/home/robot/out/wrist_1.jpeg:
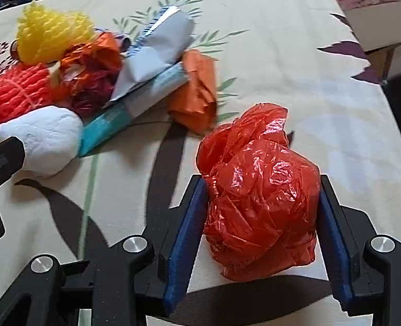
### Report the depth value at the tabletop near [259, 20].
29.4 cm.

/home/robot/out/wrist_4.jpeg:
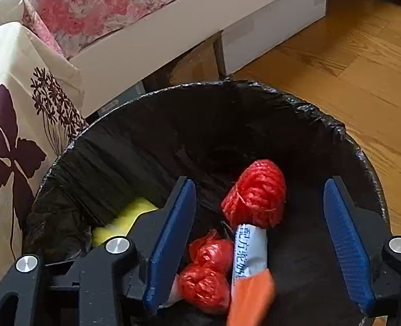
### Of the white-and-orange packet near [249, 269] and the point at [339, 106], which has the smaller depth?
The white-and-orange packet near [249, 269].

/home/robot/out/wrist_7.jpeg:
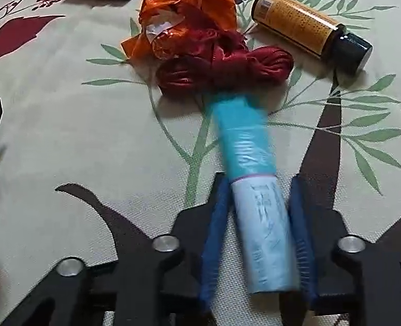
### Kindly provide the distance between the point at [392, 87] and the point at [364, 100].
2.1 cm.

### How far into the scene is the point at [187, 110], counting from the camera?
15.5 cm.

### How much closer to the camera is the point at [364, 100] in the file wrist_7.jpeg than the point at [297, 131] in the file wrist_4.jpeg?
12.2 cm.

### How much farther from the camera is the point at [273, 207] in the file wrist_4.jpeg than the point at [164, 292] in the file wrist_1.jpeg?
21.7 cm.

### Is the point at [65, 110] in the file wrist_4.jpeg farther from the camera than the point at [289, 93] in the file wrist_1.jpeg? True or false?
True.

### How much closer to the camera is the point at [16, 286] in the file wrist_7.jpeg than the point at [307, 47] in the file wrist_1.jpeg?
13.6 cm.

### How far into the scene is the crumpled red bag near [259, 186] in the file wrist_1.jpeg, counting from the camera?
10.5 cm.

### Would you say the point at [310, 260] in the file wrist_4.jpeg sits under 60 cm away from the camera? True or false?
True.

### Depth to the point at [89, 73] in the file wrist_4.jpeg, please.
71.6 cm.

